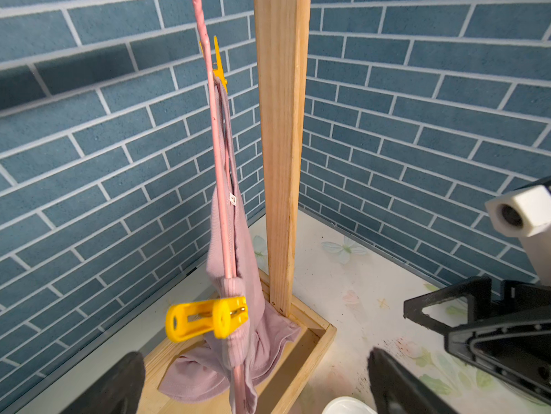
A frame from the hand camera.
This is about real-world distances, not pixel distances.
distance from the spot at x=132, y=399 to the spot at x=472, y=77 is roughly 0.56 m
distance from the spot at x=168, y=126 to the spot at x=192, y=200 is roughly 0.17 m
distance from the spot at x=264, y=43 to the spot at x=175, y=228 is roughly 0.44 m
